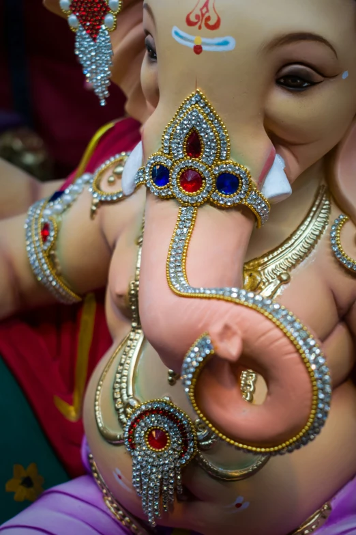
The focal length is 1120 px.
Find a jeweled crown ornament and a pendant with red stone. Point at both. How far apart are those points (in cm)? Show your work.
Jeweled crown ornament: at (201, 163), depth ≈ 60.5 cm
Pendant with red stone: at (159, 453), depth ≈ 66.0 cm
Offset across the image ≈ 16.7 cm
Depth offset = 66.0 - 60.5 = 5.5 cm
Total distance = sqrt(offset across the image^2 + depth offset^2) = sqrt(16.7^2 + 5.5^2) = 17.6 cm
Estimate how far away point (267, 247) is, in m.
0.677
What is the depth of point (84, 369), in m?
0.808
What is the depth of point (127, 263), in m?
0.699
